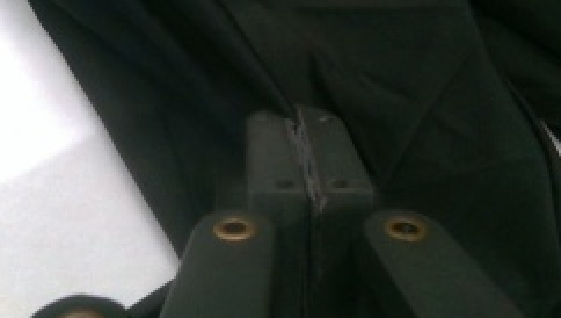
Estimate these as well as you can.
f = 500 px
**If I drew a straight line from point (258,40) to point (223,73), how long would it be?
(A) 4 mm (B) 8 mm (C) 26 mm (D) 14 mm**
(C)

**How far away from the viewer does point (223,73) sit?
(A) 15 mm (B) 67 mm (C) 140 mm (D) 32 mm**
(C)

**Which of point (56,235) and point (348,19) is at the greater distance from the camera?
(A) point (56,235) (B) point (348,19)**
(B)

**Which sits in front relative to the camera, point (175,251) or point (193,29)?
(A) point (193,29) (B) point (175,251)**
(B)

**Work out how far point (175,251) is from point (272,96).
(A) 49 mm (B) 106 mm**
(A)

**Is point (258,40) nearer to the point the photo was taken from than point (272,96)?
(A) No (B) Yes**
(A)

